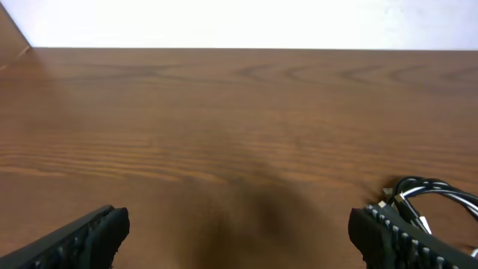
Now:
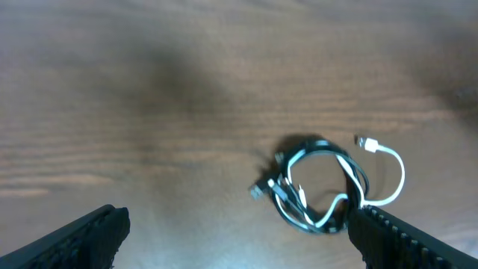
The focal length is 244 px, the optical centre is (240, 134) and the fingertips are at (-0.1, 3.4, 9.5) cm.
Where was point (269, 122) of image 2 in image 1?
[374, 162]
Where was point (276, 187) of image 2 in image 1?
[388, 208]
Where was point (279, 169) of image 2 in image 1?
[390, 199]
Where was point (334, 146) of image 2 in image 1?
[457, 190]
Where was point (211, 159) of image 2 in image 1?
[315, 182]
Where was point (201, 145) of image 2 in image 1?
[306, 169]
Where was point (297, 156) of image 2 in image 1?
[414, 189]
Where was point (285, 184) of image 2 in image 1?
[401, 207]
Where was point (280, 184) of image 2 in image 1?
[393, 207]
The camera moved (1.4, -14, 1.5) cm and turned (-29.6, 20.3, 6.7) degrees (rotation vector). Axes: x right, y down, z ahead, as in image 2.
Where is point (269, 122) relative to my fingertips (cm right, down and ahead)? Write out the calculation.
In image 1: (374, 162)
Lens distortion: small
Corrected for the turn = (374, 162) rotated by (29.6, -20.3, -6.7) degrees = (276, 23)
Disparity in y = 23 − 122 = -99 px
Pixels from centre = 23 − 134 = -111 px
Depth = (focal length × move down − pixels from centre × move ahead) ÷ disparity = (244 × (-14) − (-111) × 1.5) ÷ (-99) = (-3416 − (-166.5)) ÷ (-99) = -3249.5 ÷ (-99) = 32.8 cm
Right of the camera = (x − centre x) × depth ÷ focal length = (269 − 240) × 32.8 ÷ 244 = 3.9 cm
Down from the camera = (y − centre y) × depth ÷ focal length = (122 − 134) × 32.8 ÷ 244 = -1.6 cm
From the fingertips = (right, down, depth) − fingertips = (3.9, -1.6, 32.8) − (-0.1, 3.4, 9.5) = (4.0, -5.0, 23.3) cm
Would closing now pinch that exact spot? no
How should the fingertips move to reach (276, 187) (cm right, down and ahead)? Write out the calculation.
In image 1: (388, 208)
Lens distortion: small
Corrected for the turn = (388, 208) rotated by (29.6, -20.3, -6.7) degrees = (285, 66)
Disparity in y = 66 − 187 = -121 px
Pixels from centre = 66 − 134 = -68 px
Depth = (focal length × move down − pixels from centre × move ahead) ÷ disparity = (244 × (-14) − (-68) × 1.5) ÷ (-121) = (-3416 − (-102)) ÷ (-121) = -3314 ÷ (-121) = 27.4 cm
Right of the camera = (x − centre x) × depth ÷ focal length = (276 − 240) × 27.4 ÷ 244 = 4.0 cm
Down from the camera = (y − centre y) × depth ÷ focal length = (187 − 134) × 27.4 ÷ 244 = 6.0 cm
From the fingertips = (right, down, depth) − fingertips = (4.0, 6.0, 27.4) − (-0.1, 3.4, 9.5) = (4.1, 2.6, 17.9) cm
Would closing now pinch that exact spot? no
